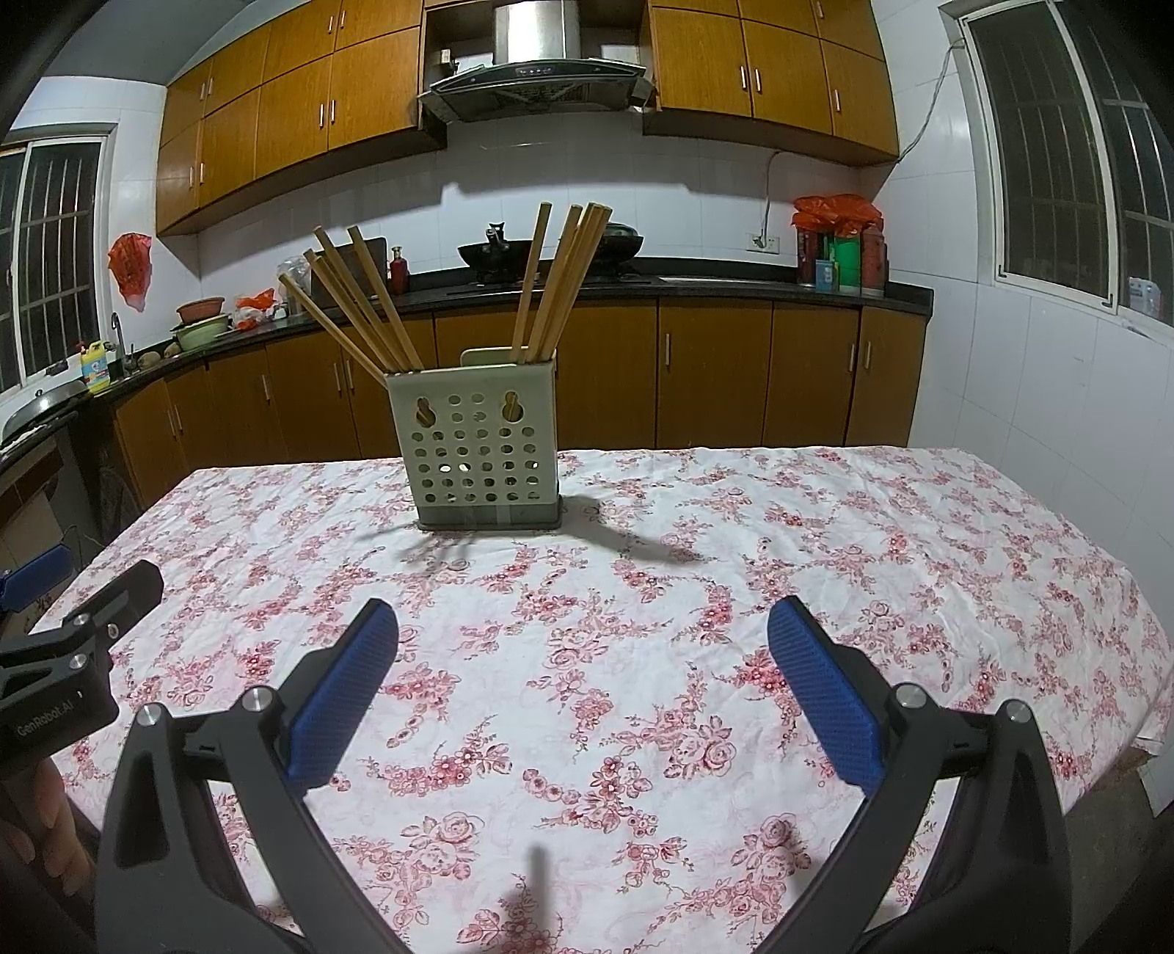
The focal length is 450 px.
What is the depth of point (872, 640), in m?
0.238
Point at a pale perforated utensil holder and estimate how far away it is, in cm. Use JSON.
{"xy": [483, 468], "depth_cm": 35.9}
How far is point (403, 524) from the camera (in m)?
0.391
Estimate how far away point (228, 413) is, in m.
1.511
